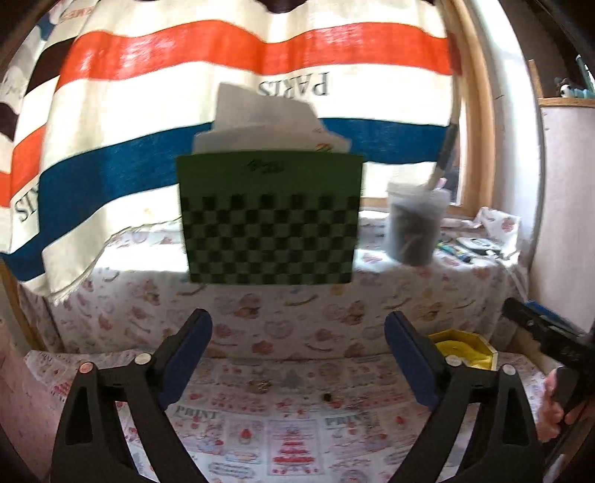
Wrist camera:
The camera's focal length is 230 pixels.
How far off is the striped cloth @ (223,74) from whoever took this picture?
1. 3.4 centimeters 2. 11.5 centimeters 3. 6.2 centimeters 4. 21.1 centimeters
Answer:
4.
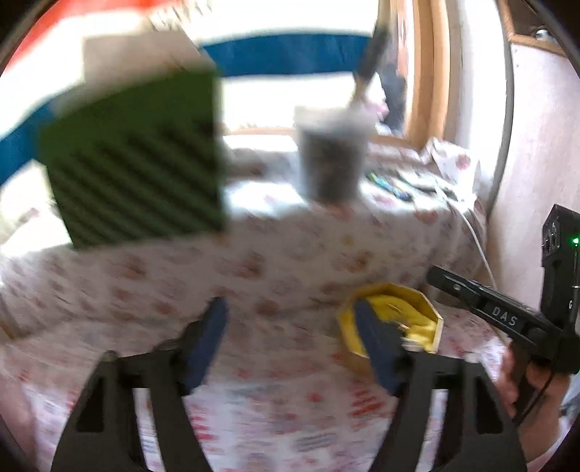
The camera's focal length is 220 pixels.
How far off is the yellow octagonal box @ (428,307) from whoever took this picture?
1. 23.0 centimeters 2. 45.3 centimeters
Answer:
1.
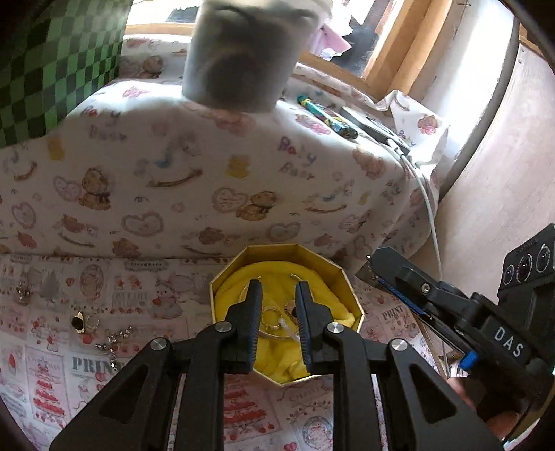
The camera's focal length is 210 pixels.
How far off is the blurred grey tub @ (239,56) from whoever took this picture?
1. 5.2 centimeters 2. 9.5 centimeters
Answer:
2.
